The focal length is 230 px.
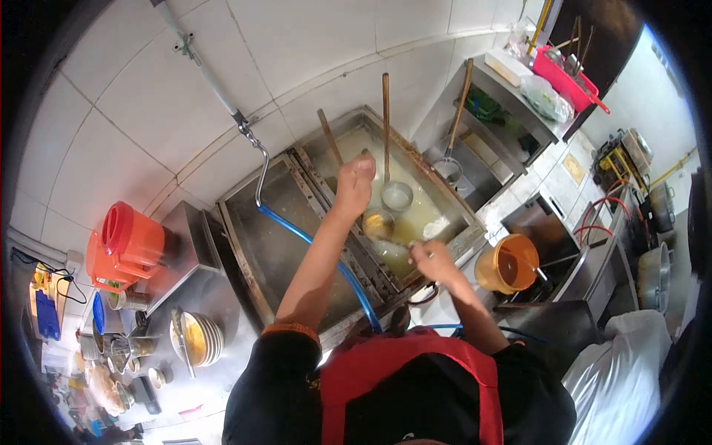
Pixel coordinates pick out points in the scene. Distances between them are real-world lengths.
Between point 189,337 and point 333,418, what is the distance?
22.59 inches

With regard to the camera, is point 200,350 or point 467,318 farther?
point 200,350

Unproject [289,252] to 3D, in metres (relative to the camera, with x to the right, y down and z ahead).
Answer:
(-0.216, 0.087, 0.690)

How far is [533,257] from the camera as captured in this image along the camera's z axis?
3.349 ft

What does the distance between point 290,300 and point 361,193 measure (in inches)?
7.90

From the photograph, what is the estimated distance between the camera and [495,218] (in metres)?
1.389

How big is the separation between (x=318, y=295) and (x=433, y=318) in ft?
3.700

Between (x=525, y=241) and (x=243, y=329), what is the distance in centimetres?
150.4

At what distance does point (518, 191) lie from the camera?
1484mm

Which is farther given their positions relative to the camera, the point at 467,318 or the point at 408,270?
the point at 408,270

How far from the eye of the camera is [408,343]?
0.811ft

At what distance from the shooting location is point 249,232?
709 mm

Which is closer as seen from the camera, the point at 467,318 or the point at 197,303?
the point at 467,318

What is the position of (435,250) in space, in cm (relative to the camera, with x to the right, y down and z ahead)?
(14.1, 4.7, 40.1)

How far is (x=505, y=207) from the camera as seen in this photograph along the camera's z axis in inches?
55.87

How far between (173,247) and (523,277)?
1577 mm

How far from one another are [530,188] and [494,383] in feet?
6.246

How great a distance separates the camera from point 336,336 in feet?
1.770

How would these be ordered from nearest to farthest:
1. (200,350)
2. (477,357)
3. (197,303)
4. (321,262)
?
(477,357), (321,262), (200,350), (197,303)

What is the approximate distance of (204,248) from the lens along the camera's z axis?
696mm

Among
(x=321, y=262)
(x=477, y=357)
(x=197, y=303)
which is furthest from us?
(x=197, y=303)

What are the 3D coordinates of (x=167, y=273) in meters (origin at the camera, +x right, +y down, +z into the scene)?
(-0.616, 0.158, 0.533)

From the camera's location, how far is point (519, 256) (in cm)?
112.7
